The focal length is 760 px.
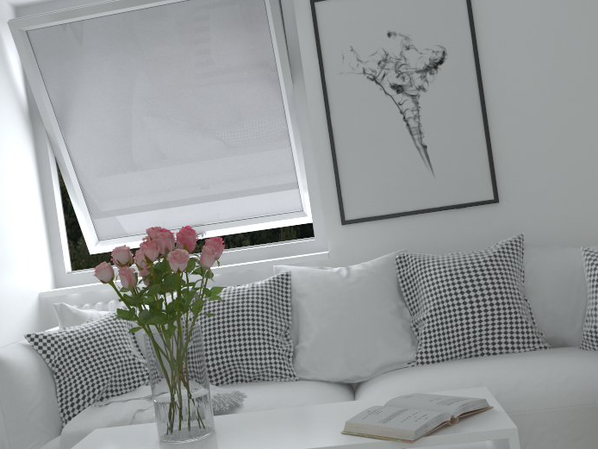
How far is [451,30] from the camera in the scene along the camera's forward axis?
357 centimetres

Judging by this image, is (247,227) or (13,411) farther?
(247,227)

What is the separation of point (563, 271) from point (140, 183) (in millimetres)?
2178

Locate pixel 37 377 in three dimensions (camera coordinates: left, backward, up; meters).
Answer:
(0.99, -2.82, -0.58)

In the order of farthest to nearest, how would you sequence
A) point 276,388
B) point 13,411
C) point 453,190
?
point 453,190 > point 276,388 > point 13,411

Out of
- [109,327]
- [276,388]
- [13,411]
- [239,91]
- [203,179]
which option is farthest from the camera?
[203,179]

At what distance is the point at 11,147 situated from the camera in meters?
3.60

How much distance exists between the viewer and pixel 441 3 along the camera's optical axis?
11.7ft

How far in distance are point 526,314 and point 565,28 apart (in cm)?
138

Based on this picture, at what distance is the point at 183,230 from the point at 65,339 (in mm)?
1035

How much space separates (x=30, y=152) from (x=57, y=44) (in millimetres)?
560

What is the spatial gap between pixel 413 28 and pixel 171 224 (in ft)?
5.40

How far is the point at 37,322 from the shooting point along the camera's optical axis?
11.8 feet

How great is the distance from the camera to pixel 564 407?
250cm

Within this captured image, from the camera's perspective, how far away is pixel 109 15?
11.9ft

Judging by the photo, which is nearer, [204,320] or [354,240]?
[204,320]

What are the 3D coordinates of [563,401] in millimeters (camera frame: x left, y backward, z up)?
(-852, -2512, -570)

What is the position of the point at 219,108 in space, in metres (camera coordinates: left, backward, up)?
(0.40, -3.86, 0.59)

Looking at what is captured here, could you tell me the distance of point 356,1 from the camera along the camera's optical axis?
11.8ft

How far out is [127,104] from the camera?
3848mm

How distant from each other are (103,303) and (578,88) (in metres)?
2.41

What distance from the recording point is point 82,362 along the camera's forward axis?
2.93 meters

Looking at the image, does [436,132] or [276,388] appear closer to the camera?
[276,388]
